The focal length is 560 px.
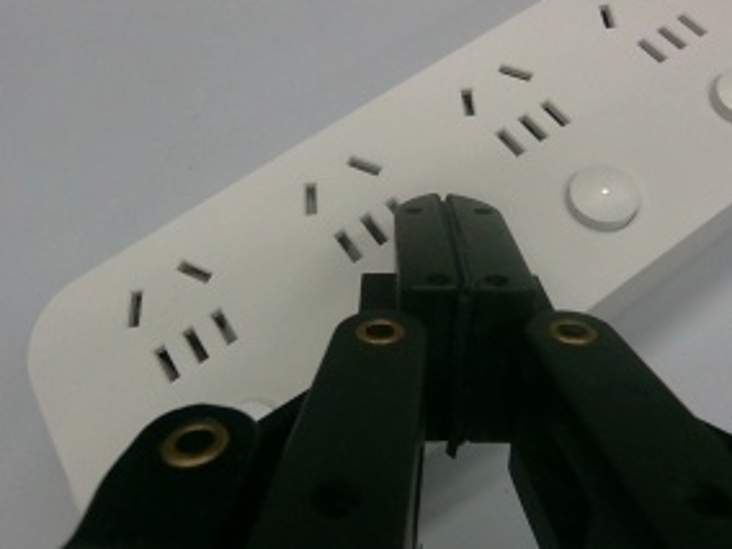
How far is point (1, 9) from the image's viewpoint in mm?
204

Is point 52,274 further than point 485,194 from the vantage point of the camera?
Yes

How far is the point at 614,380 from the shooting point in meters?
0.066

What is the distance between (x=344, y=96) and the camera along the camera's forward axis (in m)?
0.170

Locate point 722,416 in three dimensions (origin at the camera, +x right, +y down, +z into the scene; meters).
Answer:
(0.082, 0.033, 0.123)

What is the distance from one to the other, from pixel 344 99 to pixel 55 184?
0.291 feet

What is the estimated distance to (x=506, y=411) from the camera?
8.4 centimetres

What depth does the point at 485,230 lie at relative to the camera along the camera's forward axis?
0.093m

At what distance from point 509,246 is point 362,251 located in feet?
0.111

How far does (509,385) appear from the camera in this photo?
0.271 ft

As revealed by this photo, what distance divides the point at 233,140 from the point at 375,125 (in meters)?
0.060

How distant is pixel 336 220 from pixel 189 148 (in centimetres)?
7.5

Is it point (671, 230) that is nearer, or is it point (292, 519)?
point (292, 519)

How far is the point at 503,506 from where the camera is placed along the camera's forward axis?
120mm

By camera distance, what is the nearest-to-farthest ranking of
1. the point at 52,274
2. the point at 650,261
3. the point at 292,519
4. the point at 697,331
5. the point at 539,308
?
1. the point at 292,519
2. the point at 539,308
3. the point at 650,261
4. the point at 697,331
5. the point at 52,274

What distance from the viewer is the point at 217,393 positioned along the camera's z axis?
106 millimetres

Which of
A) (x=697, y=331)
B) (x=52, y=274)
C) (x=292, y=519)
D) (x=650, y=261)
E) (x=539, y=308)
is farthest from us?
(x=52, y=274)

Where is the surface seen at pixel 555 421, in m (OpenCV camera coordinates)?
(0.023, 0.018, 0.067)

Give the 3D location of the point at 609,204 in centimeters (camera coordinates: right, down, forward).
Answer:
(4.9, -1.4, 10.8)

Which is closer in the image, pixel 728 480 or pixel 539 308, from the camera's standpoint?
pixel 728 480

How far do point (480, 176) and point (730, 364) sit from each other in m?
0.076

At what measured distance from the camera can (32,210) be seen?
6.60 inches

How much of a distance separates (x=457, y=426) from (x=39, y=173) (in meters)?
0.151
